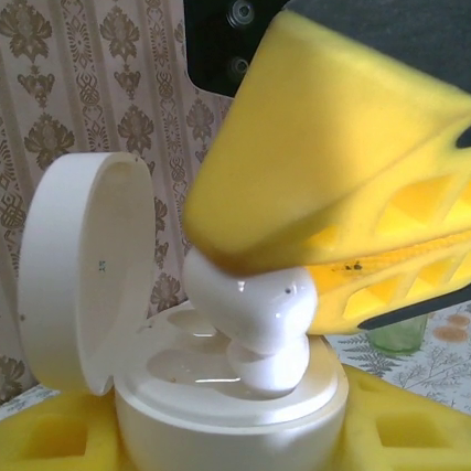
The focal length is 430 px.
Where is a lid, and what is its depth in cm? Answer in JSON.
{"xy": [78, 336], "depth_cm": 5.5}
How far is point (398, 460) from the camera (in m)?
0.056
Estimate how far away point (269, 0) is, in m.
0.128
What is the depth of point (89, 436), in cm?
6.3
